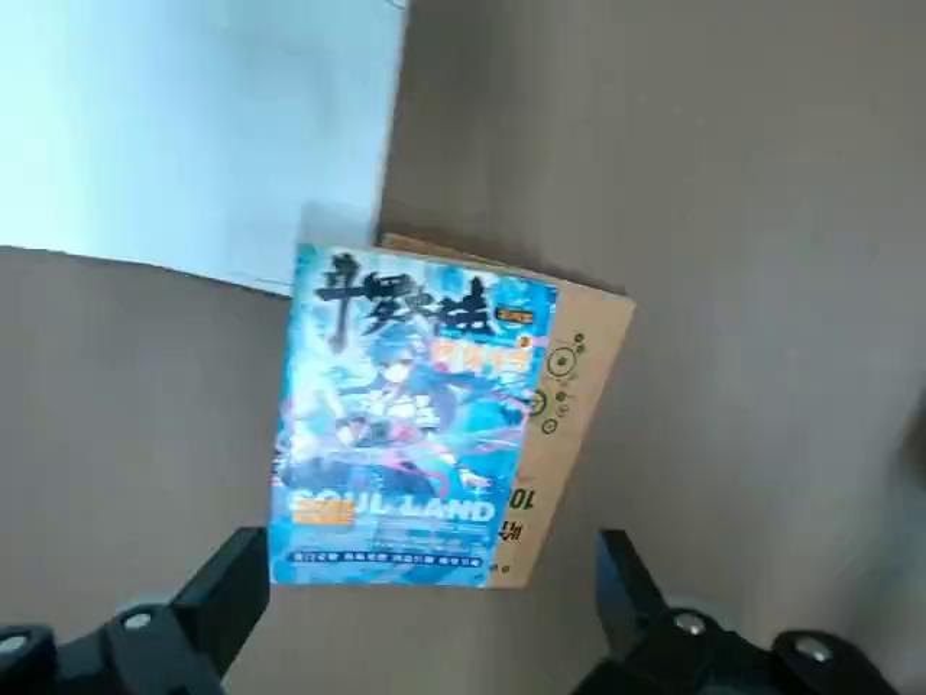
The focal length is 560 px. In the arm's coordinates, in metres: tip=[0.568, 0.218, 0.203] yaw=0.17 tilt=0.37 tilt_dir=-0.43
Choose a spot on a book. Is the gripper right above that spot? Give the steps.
Book: pixel (413, 420)
Where the gripper would land: (362, 354)
Offset right in the image ~ 0.026 m
Offset up in the image ~ -0.044 m
Image right, in the arm's axes = (cos(yaw), sin(yaw)) = (cos(0.17), sin(0.17)) = (0.986, 0.169)
Image up, in the arm's axes = (-sin(yaw), cos(yaw)) = (-0.169, 0.986)
Move = offset right * image right + offset up * image up = 0.026 * (0.986, 0.169) + (-0.044) * (-0.169, 0.986) = (0.033, -0.039) m
Target = tip + move = (0.568, 0.218) + (0.033, -0.039) = (0.601, 0.179) m
Length of the move = sqrt(0.033**2 + (-0.039)**2) = 0.051 m
Lined up (within 0.02 m)? 0.051 >= 0.02, so no
